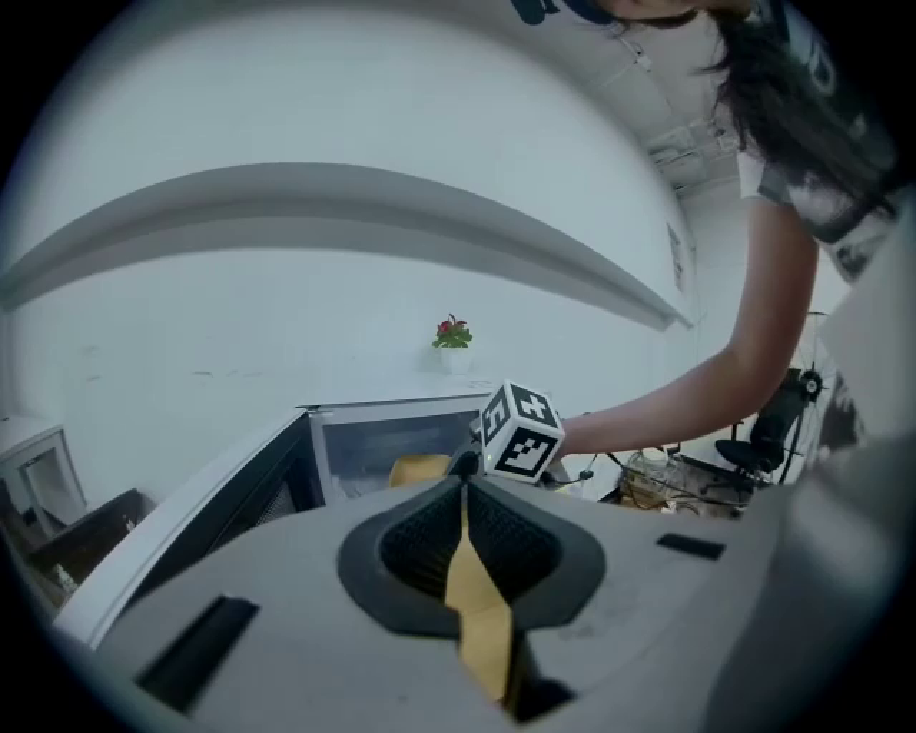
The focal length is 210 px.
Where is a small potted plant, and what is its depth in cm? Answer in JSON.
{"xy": [452, 337], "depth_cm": 58.1}
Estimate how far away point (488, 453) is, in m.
0.21
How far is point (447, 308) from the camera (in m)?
0.66
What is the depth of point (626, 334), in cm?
115.1
